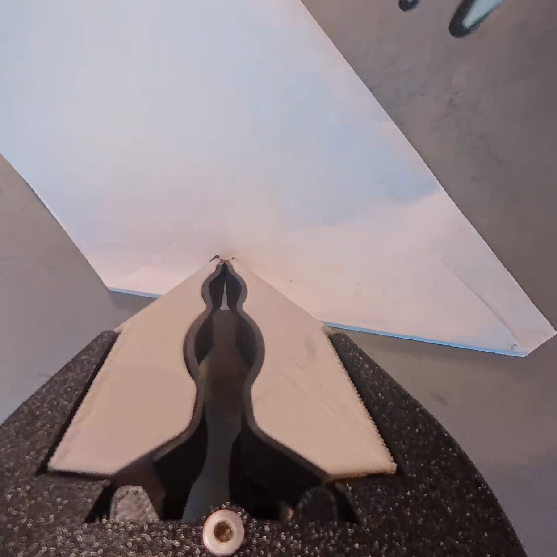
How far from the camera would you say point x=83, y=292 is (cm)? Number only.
14.2
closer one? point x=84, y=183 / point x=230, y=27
point x=84, y=183
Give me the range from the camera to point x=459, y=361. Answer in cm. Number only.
16.0
